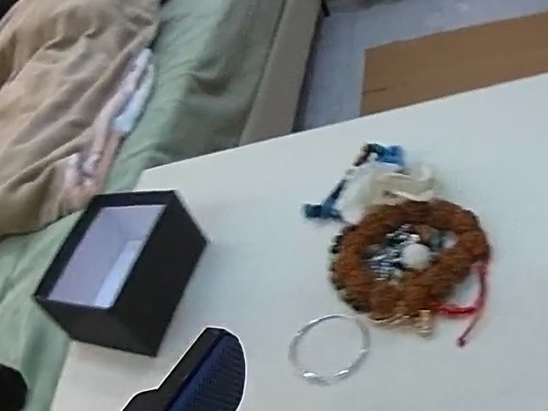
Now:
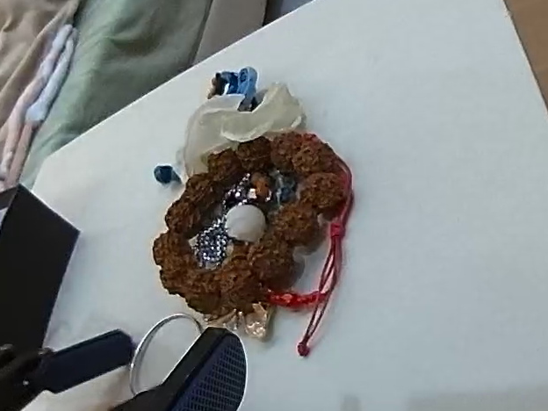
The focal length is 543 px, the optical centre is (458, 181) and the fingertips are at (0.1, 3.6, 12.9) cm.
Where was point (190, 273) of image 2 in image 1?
[375, 284]
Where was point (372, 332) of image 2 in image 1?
[512, 334]
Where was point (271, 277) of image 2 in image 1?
[437, 294]
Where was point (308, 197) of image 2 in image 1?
[467, 245]
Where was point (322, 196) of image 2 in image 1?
[477, 246]
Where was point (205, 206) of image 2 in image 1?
[374, 240]
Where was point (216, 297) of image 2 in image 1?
[396, 302]
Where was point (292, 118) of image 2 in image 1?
[439, 189]
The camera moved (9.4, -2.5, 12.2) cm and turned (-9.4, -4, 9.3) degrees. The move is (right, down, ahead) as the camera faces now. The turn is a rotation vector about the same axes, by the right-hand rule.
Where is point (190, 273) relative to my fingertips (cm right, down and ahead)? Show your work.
Same point in image 1: (375, 284)
Lens distortion: too large to triangulate
Depth ≈ 21.2 cm
Right of the camera ≈ -11.6 cm
Down from the camera ≈ 4.0 cm
From the fingertips = (right, down, depth) - fingertips = (-11.6, 4.0, 21.2) - (0.1, 3.6, 12.9) = (-11.7, 0.4, 8.3) cm
If I closed now, would that point be between the fingertips? no
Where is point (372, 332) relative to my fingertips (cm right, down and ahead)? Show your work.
Same point in image 1: (512, 334)
Lens distortion: small
Corrected for the turn = (512, 334) rotated by (9.4, 4, -9.3) degrees = (565, 229)
Parallax in x = 565 - 372 = 193 px
Pixels from centre = 565 - 458 = 107 px
Depth = (focal length * move right - pixels from centre * move ahead) / parallax = (543 * 9.4 - 107 * 12.2) / 193 = (5104.2 - 1305.4) / 193 = 3798.8 / 193 = 19.7 cm
Right of the camera ≈ -3.2 cm
Down from the camera ≈ 5.7 cm
From the fingertips = (right, down, depth) - fingertips = (-3.2, 5.7, 19.7) - (0.1, 3.6, 12.9) = (-3.3, 2.1, 6.8) cm
If I closed now, would that point be between the fingertips? no
